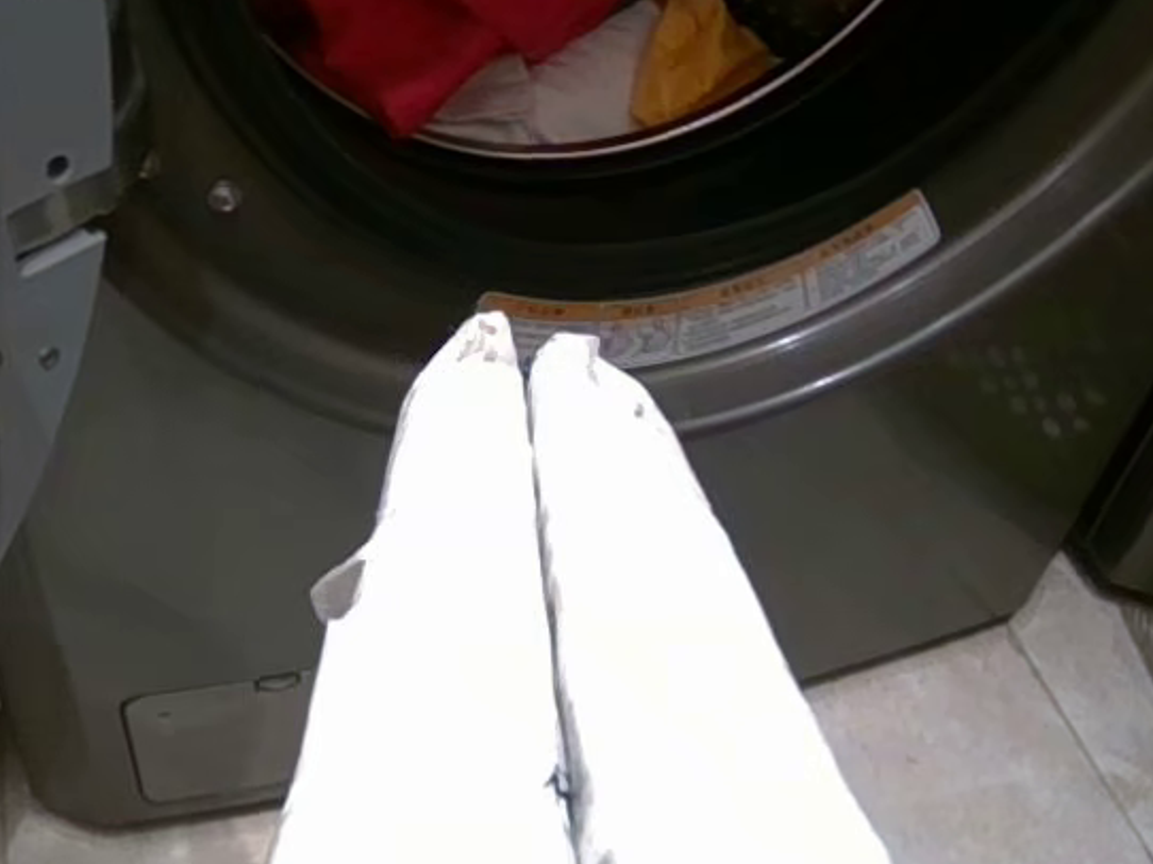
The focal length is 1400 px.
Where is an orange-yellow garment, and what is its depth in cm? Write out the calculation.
Position in the image: (703, 56)
Opposite edges: (642, 52), (755, 77)
Span in pixels = √((755 − 642)² + (77 − 52)²) = 116 px
Real span ≈ 5.9 cm
Distance from the camera = focal length × real span / span in pixels = 1400 × 5.9 / 116 = 71.2 cm
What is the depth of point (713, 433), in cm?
66.3
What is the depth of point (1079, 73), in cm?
61.4
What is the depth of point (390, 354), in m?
0.61
